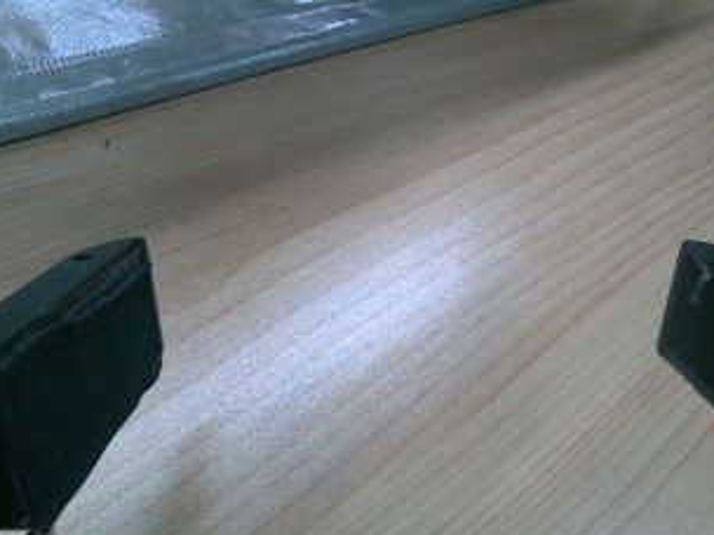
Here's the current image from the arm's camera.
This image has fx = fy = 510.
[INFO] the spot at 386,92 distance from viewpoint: 0.214 m
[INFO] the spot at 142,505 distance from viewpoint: 0.121 m
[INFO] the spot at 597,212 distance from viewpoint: 0.198 m
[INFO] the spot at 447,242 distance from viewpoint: 0.177 m
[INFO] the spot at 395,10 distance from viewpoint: 0.245 m
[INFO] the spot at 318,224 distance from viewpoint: 0.172 m
